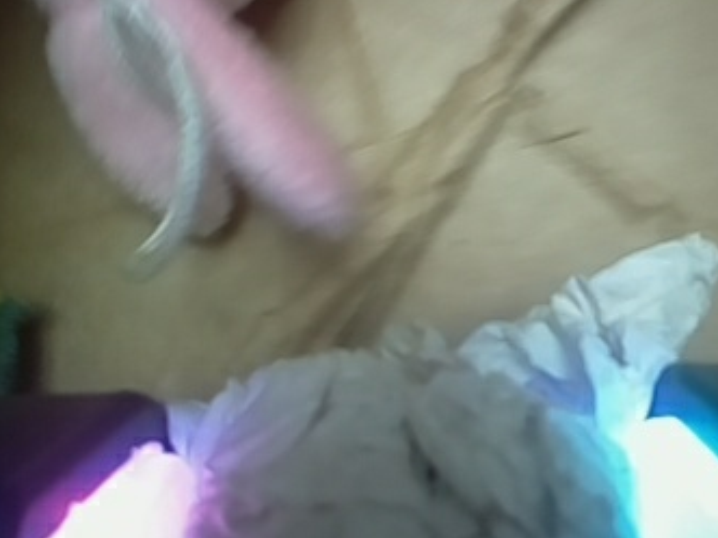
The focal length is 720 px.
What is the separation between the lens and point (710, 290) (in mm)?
97

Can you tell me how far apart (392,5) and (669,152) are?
4.4 cm

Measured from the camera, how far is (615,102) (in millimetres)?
96

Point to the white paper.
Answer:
[422,526]

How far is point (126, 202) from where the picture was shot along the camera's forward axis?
10.2cm

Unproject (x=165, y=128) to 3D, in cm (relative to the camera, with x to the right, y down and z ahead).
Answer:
(-2.0, -1.4, 7.2)

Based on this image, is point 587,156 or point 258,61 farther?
point 587,156

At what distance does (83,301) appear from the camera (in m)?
0.10

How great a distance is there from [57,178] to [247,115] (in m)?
0.05

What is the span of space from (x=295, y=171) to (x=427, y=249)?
0.04m

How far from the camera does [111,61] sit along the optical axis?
70mm

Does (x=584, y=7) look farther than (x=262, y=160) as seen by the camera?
Yes

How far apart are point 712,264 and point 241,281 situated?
0.214ft

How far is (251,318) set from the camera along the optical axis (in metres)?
0.10

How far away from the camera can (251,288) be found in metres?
0.10

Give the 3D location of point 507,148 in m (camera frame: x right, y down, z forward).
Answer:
(0.020, -0.017, 0.097)

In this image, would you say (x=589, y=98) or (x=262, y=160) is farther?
(x=589, y=98)

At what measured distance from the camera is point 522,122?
97 millimetres
